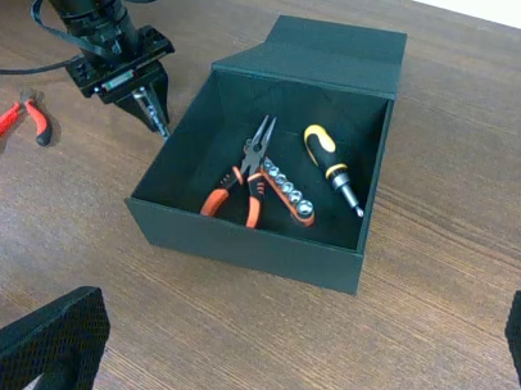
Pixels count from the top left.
How far do I need to slide sideways to line up with the yellow-black screwdriver?
=> 1.2 cm to the right.
What's the remaining forward stroke to the yellow-black screwdriver?
=> 34.5 cm.
